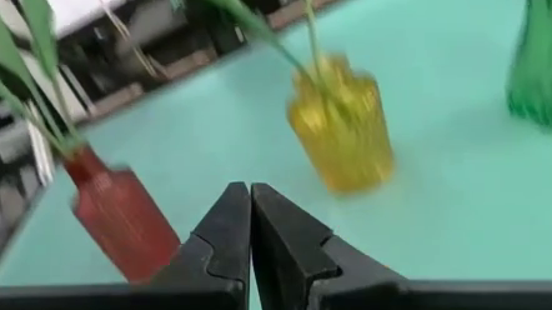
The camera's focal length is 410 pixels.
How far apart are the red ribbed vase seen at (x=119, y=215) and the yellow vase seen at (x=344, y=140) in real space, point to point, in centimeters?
18.2 centimeters.
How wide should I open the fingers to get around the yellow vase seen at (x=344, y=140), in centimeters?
6.5 centimeters.
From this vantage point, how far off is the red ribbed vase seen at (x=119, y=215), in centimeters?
31.9 centimeters.
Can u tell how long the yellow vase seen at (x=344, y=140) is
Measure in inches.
4.2 inches.
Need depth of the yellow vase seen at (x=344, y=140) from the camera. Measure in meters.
0.297 meters.
